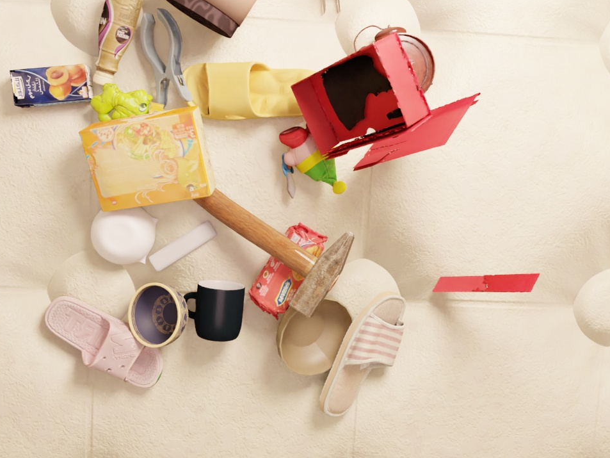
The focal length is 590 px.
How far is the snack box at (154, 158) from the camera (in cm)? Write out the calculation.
Endpoints: (89, 170), (206, 150)
True size ≈ 20.2 cm
Size in pixels = √((206 − 89)² + (170 − 150)²) = 119 px
Depth = focal length × true size ÷ size in pixels = 590 × 20.2 ÷ 119 = 100.2 cm
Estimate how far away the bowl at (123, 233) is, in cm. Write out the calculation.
Endpoints: (90, 236), (155, 236)
True size ≈ 11.5 cm
Size in pixels = 155 − 90 = 65 px
Depth = focal length × true size ÷ size in pixels = 590 × 11.5 ÷ 65 = 104.4 cm
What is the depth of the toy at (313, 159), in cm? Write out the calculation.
Endpoints: (292, 127), (292, 197)
True size ≈ 12.4 cm
Size in pixels = 197 − 127 = 70 px
Depth = focal length × true size ÷ size in pixels = 590 × 12.4 ÷ 70 = 104.5 cm
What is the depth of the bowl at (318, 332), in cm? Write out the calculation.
Endpoints: (324, 299), (324, 373)
True size ≈ 13.4 cm
Size in pixels = 373 − 299 = 74 px
Depth = focal length × true size ÷ size in pixels = 590 × 13.4 ÷ 74 = 106.8 cm
